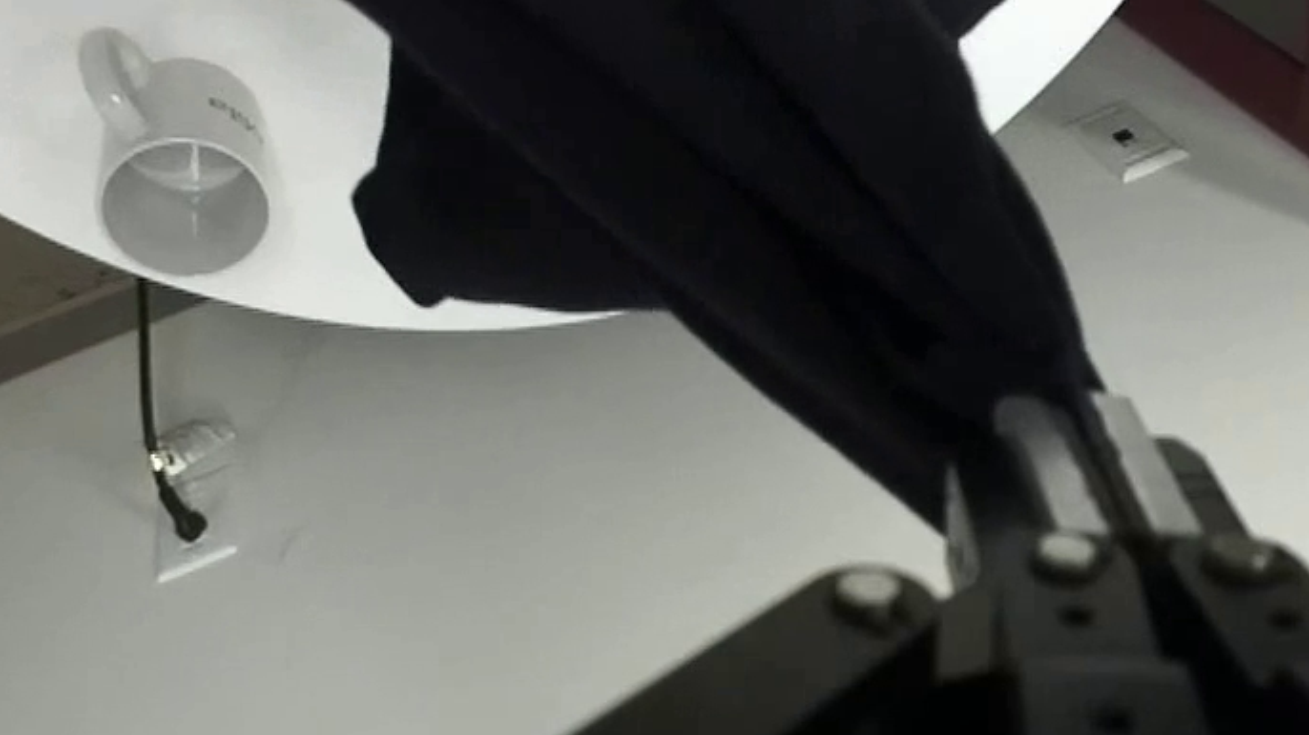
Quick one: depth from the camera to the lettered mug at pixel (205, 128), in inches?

Approximately 26.3 in.

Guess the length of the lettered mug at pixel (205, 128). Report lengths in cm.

10.9 cm.

